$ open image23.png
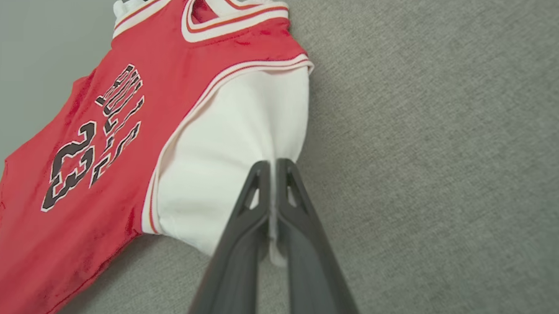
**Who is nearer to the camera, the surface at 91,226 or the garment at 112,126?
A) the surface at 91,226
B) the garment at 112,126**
A) the surface at 91,226

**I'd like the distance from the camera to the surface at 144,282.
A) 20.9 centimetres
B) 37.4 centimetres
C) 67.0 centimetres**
A) 20.9 centimetres

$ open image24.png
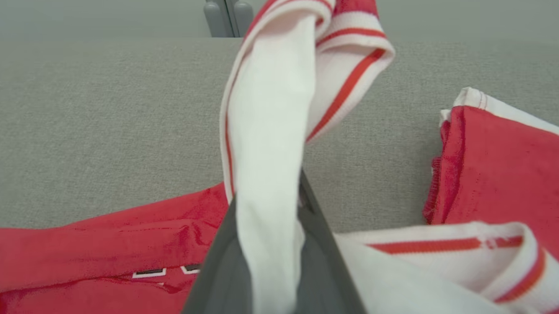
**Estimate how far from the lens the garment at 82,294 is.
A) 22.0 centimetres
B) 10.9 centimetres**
A) 22.0 centimetres

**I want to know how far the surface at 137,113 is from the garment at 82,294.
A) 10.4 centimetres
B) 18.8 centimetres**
B) 18.8 centimetres

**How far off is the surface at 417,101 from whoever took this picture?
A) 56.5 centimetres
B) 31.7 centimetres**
B) 31.7 centimetres

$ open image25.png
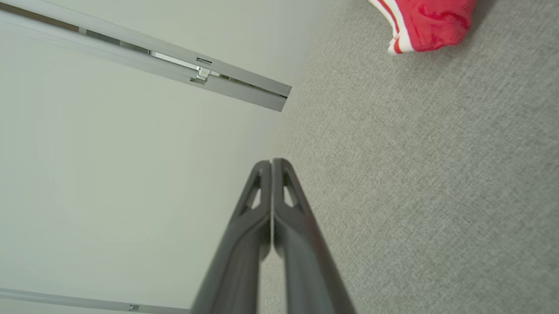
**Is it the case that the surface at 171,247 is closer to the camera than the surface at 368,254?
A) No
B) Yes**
A) No

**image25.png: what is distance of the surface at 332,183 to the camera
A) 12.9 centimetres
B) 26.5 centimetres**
B) 26.5 centimetres

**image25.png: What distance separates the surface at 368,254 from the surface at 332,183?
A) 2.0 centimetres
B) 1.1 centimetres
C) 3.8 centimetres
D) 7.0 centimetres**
D) 7.0 centimetres

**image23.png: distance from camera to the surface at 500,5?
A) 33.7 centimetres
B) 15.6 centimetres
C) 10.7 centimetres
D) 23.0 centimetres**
B) 15.6 centimetres

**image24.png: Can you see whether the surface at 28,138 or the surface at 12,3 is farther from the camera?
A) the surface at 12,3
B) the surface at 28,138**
A) the surface at 12,3

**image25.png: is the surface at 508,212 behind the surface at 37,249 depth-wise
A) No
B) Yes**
A) No

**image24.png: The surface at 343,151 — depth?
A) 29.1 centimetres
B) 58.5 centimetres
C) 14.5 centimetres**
A) 29.1 centimetres

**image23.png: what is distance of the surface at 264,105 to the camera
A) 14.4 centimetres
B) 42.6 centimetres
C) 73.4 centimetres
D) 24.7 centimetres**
A) 14.4 centimetres

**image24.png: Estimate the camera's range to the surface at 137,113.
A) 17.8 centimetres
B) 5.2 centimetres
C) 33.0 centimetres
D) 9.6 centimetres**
C) 33.0 centimetres

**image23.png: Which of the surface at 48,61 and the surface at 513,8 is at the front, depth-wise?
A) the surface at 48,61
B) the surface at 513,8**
B) the surface at 513,8

